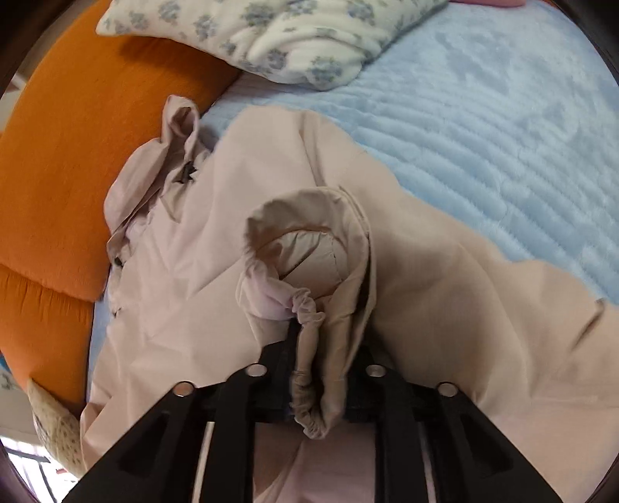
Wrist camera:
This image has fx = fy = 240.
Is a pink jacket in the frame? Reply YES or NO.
YES.
